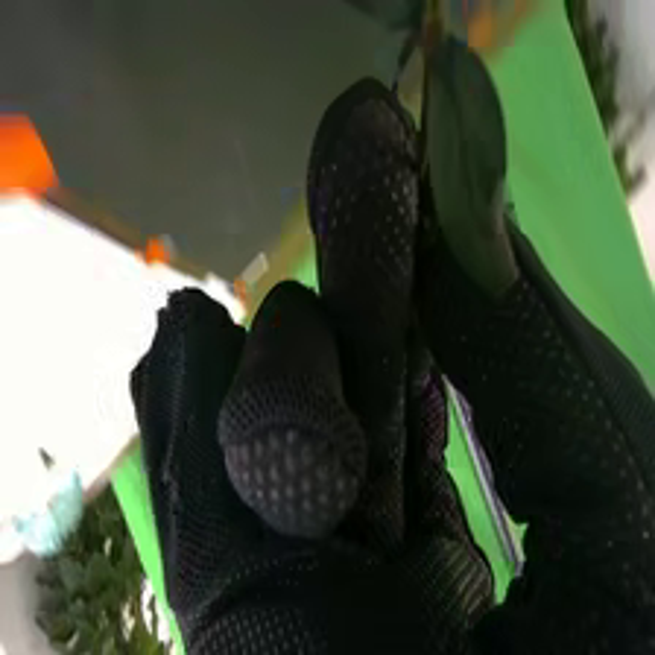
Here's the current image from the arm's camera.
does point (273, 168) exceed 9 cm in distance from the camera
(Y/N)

Y

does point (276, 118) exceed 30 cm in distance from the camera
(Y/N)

N

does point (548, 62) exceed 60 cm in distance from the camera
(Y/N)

Y

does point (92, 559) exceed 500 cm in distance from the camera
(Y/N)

N

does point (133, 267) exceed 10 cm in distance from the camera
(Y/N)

Y

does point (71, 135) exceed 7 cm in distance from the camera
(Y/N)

Y

